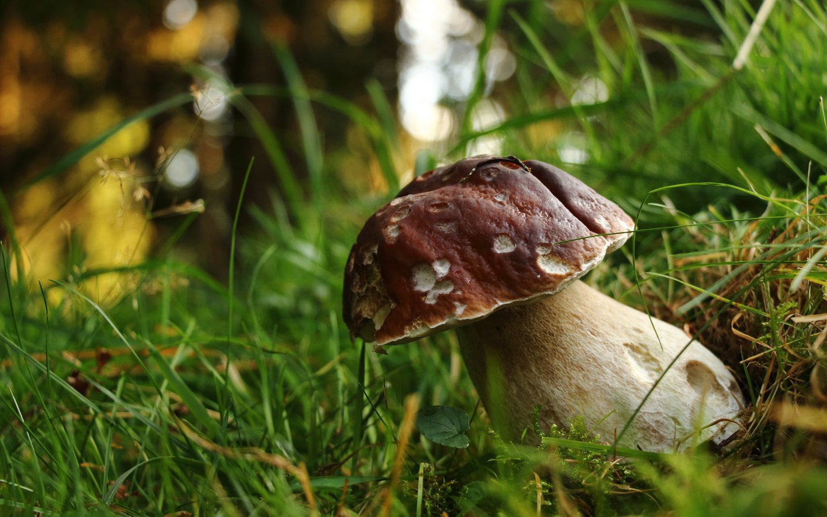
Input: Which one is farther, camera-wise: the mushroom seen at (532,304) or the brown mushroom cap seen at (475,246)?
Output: the mushroom
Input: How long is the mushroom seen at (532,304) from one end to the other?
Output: 134mm
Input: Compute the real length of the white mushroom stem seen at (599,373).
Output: 99mm
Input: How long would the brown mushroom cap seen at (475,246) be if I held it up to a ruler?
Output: 85mm
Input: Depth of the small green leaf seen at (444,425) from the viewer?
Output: 201mm
